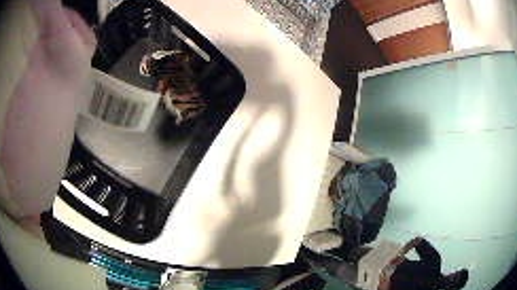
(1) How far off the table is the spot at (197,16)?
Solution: 0.0 cm
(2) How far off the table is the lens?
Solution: 39.6 cm
